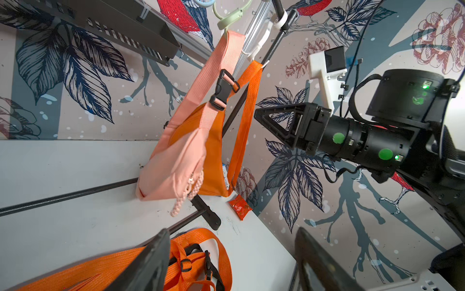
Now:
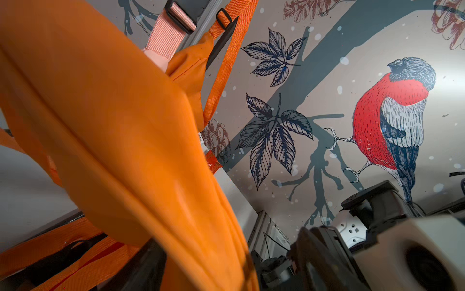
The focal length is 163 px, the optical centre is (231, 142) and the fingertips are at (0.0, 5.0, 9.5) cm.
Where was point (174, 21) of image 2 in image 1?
[215, 107]
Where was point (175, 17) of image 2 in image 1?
[216, 105]
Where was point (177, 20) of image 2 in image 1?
[217, 106]
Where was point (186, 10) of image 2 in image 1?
[222, 98]
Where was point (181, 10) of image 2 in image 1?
[219, 100]
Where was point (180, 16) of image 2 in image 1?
[218, 103]
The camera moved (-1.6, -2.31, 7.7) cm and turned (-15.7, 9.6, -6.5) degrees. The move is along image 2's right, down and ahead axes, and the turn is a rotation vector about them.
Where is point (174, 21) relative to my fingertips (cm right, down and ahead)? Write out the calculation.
Same point in image 1: (215, 107)
Lens distortion: small, but non-square pixels can throw off triangulation
Depth ≈ 21.0 cm
Right of the camera ≈ -7.3 cm
Down from the camera ≈ -14.6 cm
From the fingertips = (right, down, depth) - fingertips = (-7.3, -14.6, 21.0) - (0.0, 5.0, 9.5) = (-7.3, -19.6, 11.5) cm
Would the fingertips close on that exact spot? no
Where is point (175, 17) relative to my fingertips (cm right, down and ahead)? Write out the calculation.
Same point in image 1: (216, 105)
Lens distortion: small, but non-square pixels can throw off triangulation
Depth ≈ 20.7 cm
Right of the camera ≈ -7.0 cm
Down from the camera ≈ -14.8 cm
From the fingertips = (right, down, depth) - fingertips = (-7.0, -14.8, 20.7) - (0.0, 5.0, 9.5) = (-7.0, -19.8, 11.2) cm
Would the fingertips close on that exact spot? no
